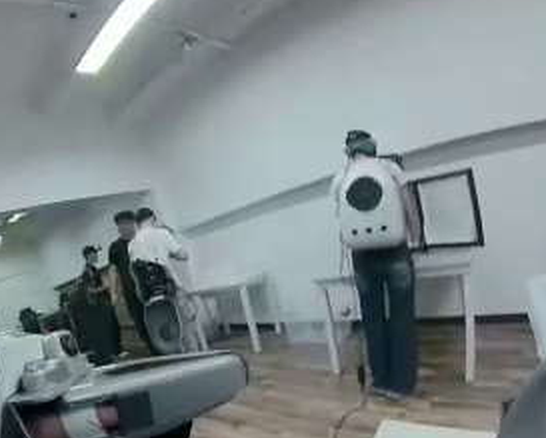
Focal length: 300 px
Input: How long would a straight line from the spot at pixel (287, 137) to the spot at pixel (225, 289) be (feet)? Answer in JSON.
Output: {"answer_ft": 5.2}
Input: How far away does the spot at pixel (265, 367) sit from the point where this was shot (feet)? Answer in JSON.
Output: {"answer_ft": 8.3}
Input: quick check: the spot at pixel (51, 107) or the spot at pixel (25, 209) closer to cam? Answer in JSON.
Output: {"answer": "spot at pixel (25, 209)"}
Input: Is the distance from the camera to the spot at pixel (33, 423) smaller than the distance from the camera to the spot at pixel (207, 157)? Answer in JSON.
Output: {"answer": true}
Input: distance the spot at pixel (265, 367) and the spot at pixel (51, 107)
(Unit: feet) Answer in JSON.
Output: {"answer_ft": 11.4}
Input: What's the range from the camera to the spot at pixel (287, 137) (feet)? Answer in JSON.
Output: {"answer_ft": 10.2}
